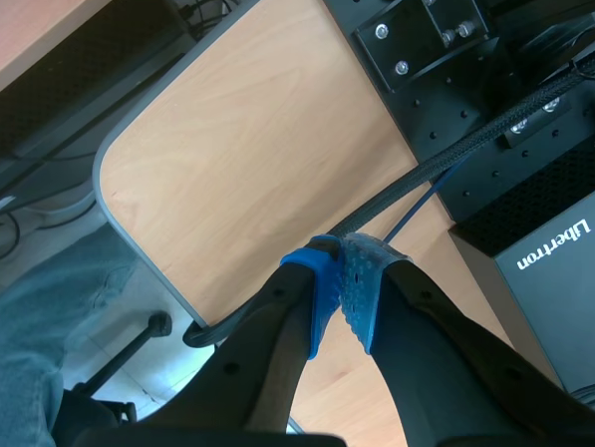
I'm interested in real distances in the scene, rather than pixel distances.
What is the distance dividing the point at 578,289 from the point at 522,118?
5.40 inches

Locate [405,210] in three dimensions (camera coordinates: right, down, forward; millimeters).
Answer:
(94, -12, 341)

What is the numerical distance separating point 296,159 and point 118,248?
72.0 centimetres

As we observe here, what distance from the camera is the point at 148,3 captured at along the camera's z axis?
0.441 meters

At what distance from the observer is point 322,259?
0.114 m

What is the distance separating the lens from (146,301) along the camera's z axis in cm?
106.4

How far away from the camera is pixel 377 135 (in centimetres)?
32.6

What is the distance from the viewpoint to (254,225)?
1.107 ft

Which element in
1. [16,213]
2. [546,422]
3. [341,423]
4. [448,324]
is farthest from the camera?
[16,213]

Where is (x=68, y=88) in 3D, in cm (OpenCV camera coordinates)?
(-26.3, -15.5, 45.5)

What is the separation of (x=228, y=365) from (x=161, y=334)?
42.08 inches

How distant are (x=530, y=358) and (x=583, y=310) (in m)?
0.075

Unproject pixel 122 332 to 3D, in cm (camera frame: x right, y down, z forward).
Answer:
(-48.7, 30.3, 108.2)

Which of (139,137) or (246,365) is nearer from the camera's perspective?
(246,365)

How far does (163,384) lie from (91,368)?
208 millimetres

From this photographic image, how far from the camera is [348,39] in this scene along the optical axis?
303 millimetres

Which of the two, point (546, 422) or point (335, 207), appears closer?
point (546, 422)

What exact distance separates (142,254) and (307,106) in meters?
0.187

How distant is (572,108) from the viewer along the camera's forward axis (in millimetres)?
316

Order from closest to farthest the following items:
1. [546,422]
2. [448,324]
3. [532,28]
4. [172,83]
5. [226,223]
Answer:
[546,422] → [448,324] → [532,28] → [172,83] → [226,223]

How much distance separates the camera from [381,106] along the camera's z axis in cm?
32.1

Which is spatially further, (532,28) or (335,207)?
(335,207)

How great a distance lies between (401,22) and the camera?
28.8 cm
